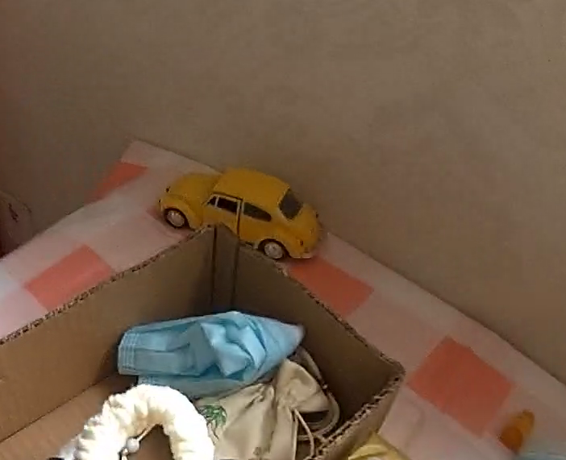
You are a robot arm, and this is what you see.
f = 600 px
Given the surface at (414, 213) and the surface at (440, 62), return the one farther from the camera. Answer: the surface at (414, 213)
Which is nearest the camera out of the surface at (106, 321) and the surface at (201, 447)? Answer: the surface at (201, 447)
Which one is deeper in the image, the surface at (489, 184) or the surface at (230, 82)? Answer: the surface at (230, 82)
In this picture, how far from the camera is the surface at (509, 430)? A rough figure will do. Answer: about 314 mm
